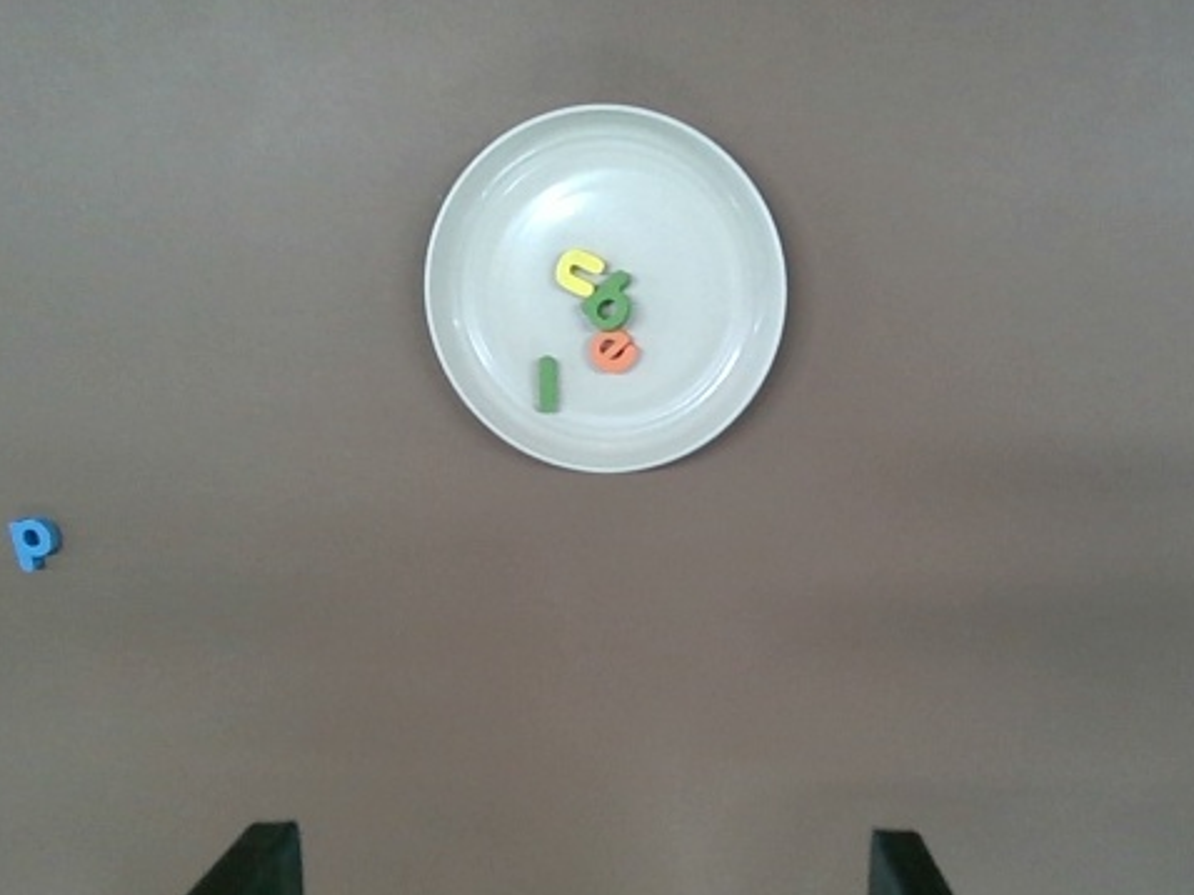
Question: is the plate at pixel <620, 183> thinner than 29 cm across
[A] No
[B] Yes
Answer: [B]

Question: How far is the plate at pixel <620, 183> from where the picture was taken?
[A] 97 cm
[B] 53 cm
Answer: [B]

